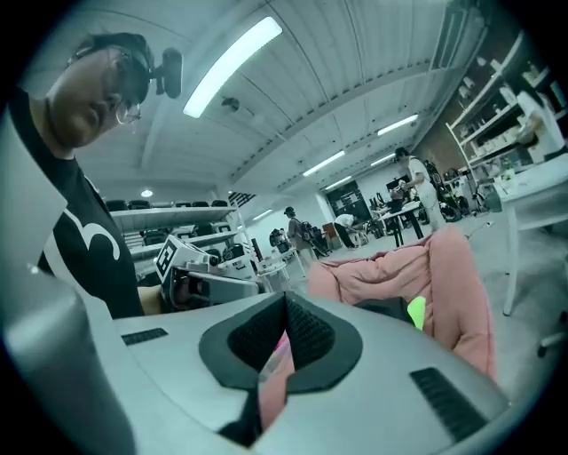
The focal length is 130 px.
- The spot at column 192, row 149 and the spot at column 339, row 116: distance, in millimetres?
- 2946 millimetres
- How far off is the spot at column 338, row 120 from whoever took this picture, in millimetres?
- 2338 millimetres
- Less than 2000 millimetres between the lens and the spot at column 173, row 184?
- No
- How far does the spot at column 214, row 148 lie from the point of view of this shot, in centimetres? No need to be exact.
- 209 centimetres
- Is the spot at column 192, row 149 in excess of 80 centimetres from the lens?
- Yes
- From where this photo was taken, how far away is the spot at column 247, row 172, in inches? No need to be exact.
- 116 inches
